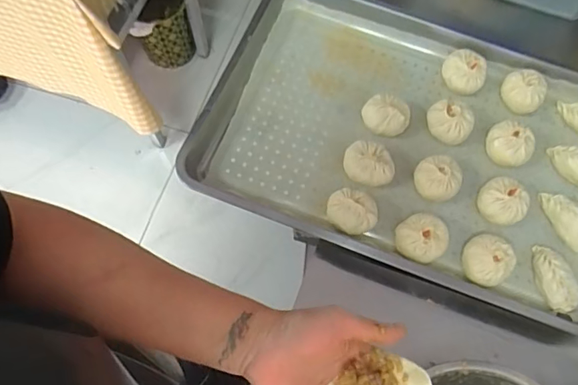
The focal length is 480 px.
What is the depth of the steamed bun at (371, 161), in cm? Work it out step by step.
Edges: (342, 163), (394, 163)
True size ≈ 7.1 cm
Apparent size = 394 - 342 = 52 px
Distance from the camera = focal length × true size / apparent size = 480 × 7.1 / 52 = 65.5 cm
